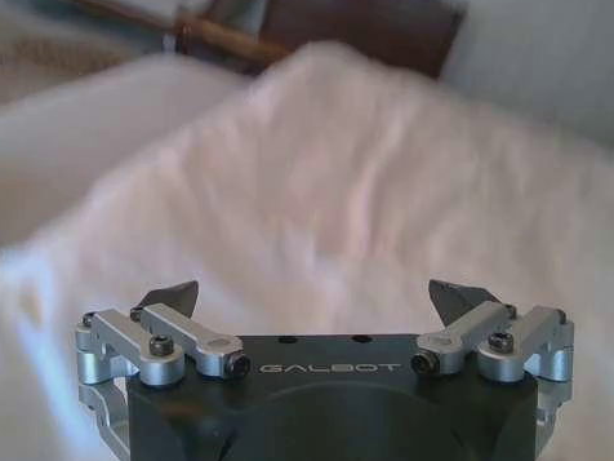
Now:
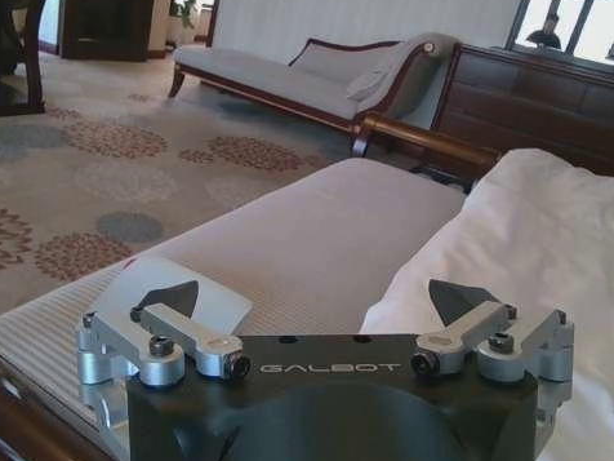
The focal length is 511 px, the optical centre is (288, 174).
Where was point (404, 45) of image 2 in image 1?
out of view
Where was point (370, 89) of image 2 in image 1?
out of view
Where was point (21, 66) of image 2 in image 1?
out of view
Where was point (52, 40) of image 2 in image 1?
out of view
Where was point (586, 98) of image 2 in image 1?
[398, 5]
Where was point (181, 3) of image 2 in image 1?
out of view
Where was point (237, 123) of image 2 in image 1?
[51, 22]
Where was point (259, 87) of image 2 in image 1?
out of view
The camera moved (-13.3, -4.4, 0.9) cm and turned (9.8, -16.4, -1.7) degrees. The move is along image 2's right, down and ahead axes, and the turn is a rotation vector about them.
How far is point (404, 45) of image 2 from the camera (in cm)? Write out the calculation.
Match in image 1: out of view, so can't triangulate
Depth: about 297.5 cm
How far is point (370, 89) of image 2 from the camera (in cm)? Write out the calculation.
Match in image 1: out of view, so can't triangulate
Depth: about 309.1 cm
